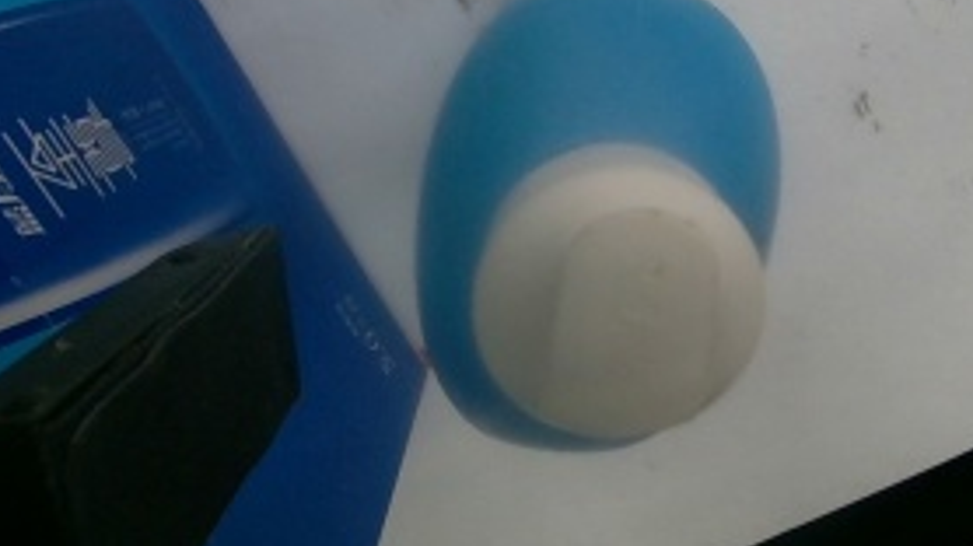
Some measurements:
**Looking at the picture, what's the actual width of the white cap at 617,292?**
approx. 3.1 cm

**What's farther from the viewpoint: the box at 61,138 or the white cap at 617,292?**
the box

